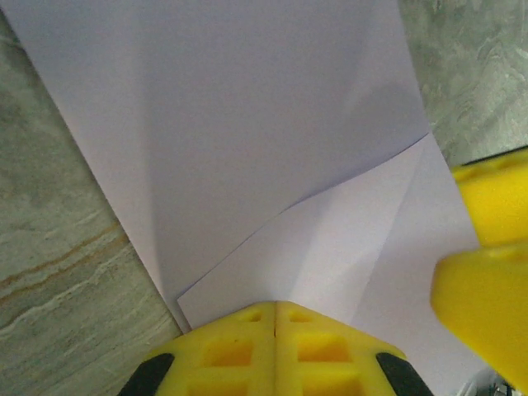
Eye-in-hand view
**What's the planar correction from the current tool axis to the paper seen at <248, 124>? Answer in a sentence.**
Aligning the claw with the paper seen at <248, 124> in gripper coordinates takes 0.2 inches to the left and 2.1 inches up.

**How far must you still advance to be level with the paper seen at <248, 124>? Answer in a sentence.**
Depth-wise, along the approach, the paper seen at <248, 124> lies in front of the fingers by 0.4 inches.

